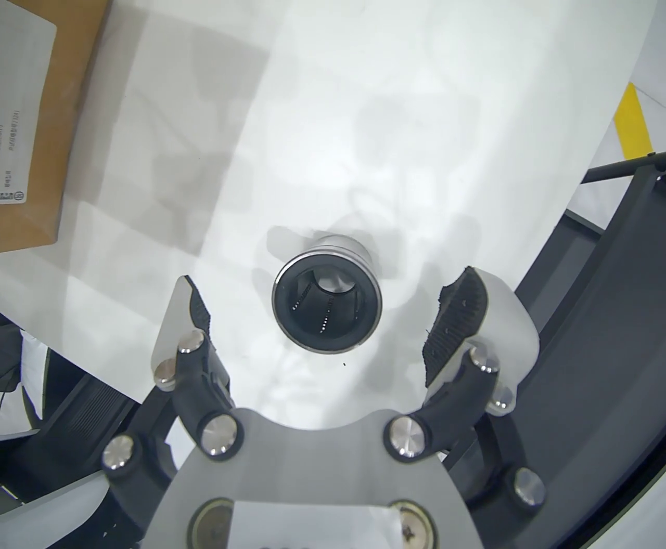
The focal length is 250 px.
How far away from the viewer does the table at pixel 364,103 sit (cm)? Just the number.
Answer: 16
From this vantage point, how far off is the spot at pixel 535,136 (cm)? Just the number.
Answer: 14
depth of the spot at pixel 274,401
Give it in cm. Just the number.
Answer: 21
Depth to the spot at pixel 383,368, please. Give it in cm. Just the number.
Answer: 19
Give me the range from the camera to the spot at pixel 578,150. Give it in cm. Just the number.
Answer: 14
